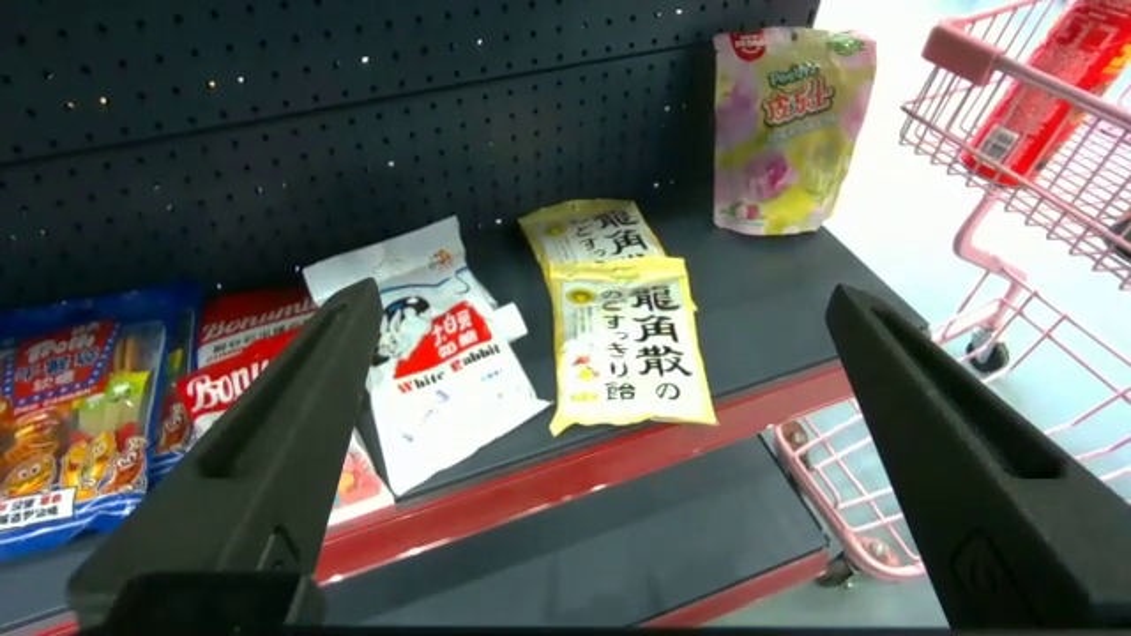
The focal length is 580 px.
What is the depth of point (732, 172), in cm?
60.6
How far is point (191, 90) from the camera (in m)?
0.447
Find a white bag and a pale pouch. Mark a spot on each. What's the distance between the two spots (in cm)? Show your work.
White bag: pixel (433, 354), depth ≈ 47.2 cm
Pale pouch: pixel (790, 122), depth ≈ 57.8 cm
Difference across the image ≈ 40.3 cm
Depth difference = 57.8 - 47.2 = 10.6 cm
Total distance = √(difference across the image² + depth difference²) = √(40.3² + 10.6²) = 41.7 cm
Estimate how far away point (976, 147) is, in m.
0.536
